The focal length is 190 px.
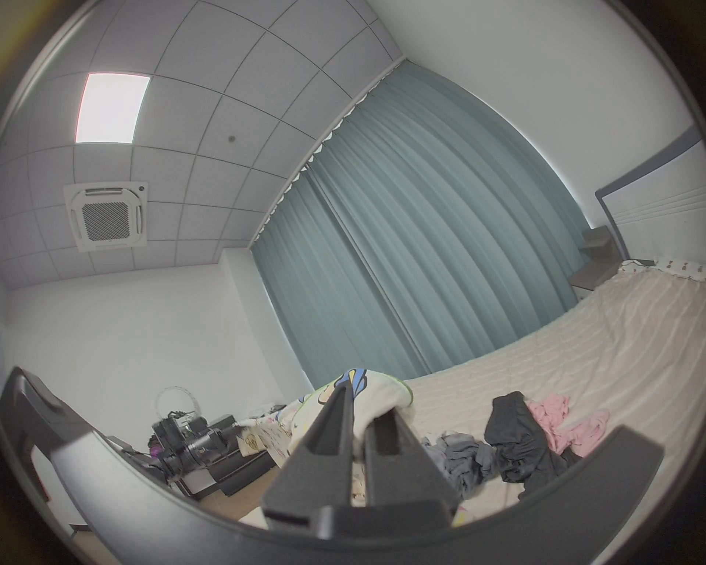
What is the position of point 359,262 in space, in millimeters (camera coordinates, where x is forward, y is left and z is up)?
(1790, -67, 194)

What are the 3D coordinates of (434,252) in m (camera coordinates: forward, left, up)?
(1.403, -0.639, 0.234)

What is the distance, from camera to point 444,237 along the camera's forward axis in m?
1.348

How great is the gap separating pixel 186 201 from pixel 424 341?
2.786 metres

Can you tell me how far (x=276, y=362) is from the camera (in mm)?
2283

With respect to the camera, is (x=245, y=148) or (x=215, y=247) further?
(x=215, y=247)

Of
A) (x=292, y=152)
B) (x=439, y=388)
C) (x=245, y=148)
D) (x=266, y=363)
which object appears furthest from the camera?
(x=266, y=363)

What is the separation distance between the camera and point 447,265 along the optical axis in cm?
135.9

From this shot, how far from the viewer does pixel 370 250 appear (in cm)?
171.5

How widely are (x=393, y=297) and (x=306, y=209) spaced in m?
1.428

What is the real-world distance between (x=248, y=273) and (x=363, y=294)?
6.346 ft

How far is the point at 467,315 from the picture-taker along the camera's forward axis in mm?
1304

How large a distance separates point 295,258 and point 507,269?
2.191 m

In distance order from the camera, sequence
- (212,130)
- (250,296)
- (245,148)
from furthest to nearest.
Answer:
(250,296) → (245,148) → (212,130)

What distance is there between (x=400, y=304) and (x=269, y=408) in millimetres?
2032

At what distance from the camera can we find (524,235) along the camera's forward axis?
102.1cm

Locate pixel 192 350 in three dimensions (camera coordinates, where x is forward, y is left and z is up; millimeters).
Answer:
(1875, 2025, -851)

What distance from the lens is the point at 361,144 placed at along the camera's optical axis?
162.7cm

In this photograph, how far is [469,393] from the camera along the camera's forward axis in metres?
0.768

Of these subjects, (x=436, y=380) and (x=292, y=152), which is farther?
(x=292, y=152)

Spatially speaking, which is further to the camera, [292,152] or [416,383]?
[292,152]

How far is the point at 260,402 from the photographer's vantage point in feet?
6.890

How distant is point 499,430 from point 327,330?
1893 millimetres
